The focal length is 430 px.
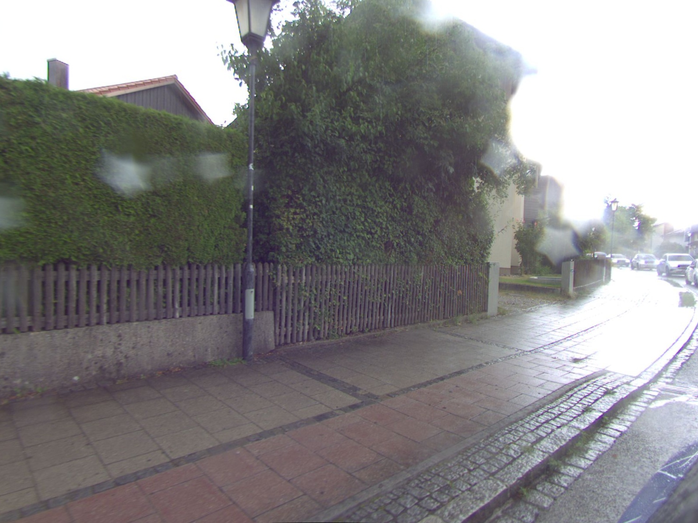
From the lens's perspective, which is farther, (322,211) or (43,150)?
(322,211)

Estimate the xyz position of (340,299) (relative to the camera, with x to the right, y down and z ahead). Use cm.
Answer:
(-13, 53, 624)

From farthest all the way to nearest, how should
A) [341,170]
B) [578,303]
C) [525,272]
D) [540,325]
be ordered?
1. [525,272]
2. [578,303]
3. [540,325]
4. [341,170]

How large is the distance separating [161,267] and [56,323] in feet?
3.44

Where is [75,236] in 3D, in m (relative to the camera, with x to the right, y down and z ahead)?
(-2.46, -0.22, 3.76)

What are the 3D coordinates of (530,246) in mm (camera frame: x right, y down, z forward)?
(8365, -703, 20552)

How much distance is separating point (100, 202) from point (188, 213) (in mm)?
853

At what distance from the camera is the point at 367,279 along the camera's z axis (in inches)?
259

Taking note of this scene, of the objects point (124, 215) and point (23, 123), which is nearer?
point (23, 123)

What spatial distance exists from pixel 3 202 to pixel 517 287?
47.4 ft

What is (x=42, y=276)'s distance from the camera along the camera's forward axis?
368cm

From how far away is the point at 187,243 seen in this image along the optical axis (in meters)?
4.54

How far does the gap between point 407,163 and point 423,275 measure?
1.93m

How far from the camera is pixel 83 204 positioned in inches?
148

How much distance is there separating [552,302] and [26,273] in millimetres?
12412

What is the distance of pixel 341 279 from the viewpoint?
20.3 ft

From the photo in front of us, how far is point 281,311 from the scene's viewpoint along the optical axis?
550 cm

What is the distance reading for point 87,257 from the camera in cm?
389

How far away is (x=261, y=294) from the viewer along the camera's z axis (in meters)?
5.26

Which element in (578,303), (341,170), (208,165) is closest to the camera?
(208,165)

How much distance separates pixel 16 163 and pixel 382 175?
466 centimetres

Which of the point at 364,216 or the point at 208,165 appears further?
the point at 364,216

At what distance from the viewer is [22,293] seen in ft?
11.8
